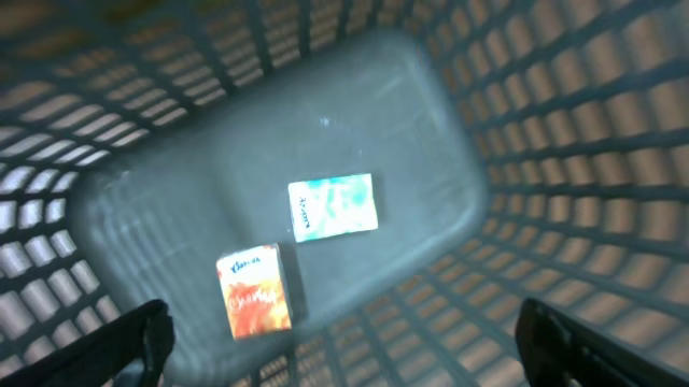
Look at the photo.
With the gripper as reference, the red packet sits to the left.
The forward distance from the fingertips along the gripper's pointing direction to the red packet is 171 millimeters.
